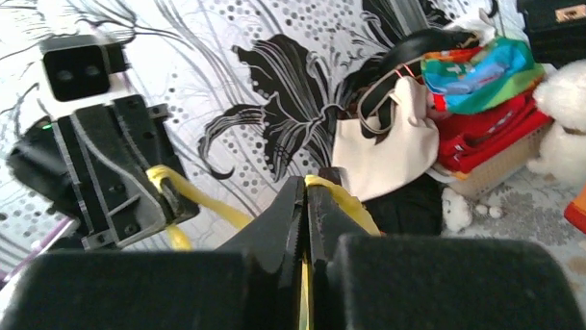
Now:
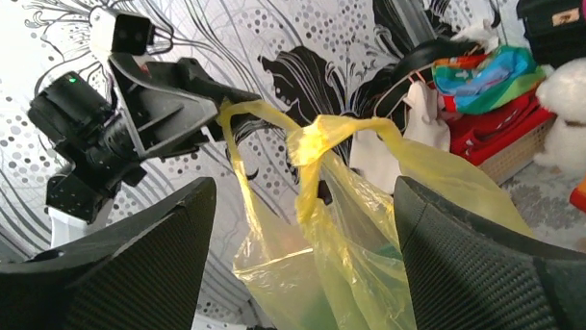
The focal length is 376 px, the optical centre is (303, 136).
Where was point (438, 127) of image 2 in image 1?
[425, 128]
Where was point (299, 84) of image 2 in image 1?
[278, 76]
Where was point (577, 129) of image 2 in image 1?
[577, 137]
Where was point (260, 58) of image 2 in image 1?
[234, 48]
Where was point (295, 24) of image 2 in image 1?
[274, 10]
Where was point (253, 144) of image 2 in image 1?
[228, 141]
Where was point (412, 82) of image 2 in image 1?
[400, 76]
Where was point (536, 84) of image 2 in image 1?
[534, 82]
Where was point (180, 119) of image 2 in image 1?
moved
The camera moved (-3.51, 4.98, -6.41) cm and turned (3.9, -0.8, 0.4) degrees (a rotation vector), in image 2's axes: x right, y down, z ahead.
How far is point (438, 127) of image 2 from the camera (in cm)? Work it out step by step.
Same point in image 1: (425, 128)
Lens distortion: small
With the camera's turn undone = (425, 128) rotated by (-3.9, 0.8, -0.4) degrees = (431, 153)
Disparity in y = 153 − 127 = 26 px
Pixels from centre = 153 − 136 = 17 px
Depth = (focal length × move down − pixels from centre × move ahead) ÷ disparity = (376 × 4.98 − 17 × (-6.41)) ÷ 26 = (1872.48 − (-108.97)) ÷ 26 = 1981.45 ÷ 26 = 76.2 cm
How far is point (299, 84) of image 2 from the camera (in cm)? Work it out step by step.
Same point in image 1: (278, 76)
Lens distortion: small
With the camera's turn undone = (278, 76) rotated by (-3.9, 0.8, -0.4) degrees = (283, 102)
Disparity in y = 102 − 84 = 18 px
Pixels from centre = 102 − 136 = -34 px
Depth = (focal length × move down − pixels from centre × move ahead) ÷ disparity = (376 × 4.98 − (-34) × (-6.41)) ÷ 18 = (1872.48 − 217.94) ÷ 18 = 1654.54 ÷ 18 = 91.9 cm
